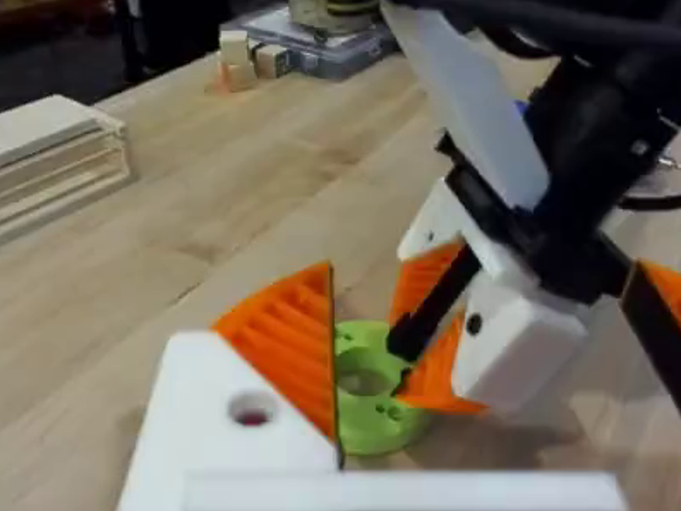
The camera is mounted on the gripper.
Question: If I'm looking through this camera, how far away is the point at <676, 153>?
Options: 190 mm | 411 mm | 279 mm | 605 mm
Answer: 605 mm

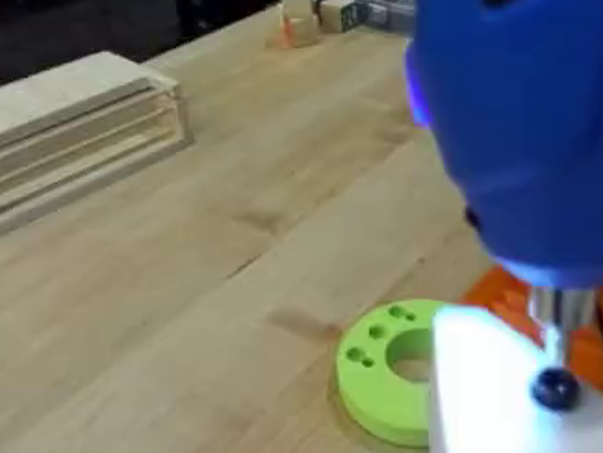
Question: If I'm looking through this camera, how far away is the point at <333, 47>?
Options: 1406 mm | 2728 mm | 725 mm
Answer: 725 mm

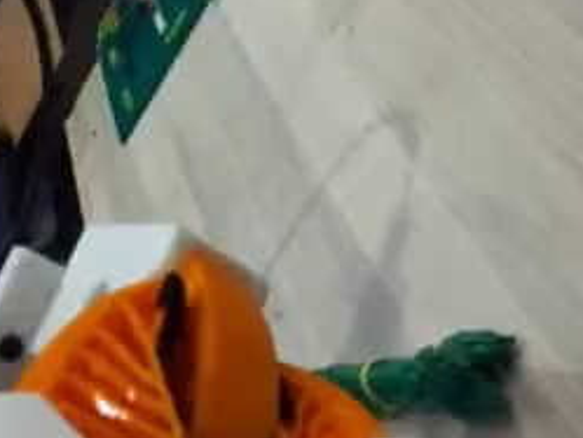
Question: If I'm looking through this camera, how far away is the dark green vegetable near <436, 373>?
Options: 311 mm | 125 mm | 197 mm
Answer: 311 mm

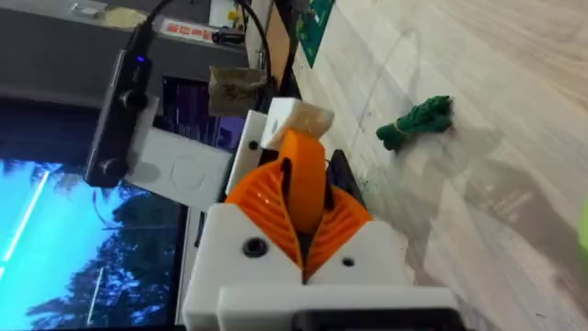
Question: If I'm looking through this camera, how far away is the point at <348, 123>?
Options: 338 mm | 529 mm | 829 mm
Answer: 529 mm

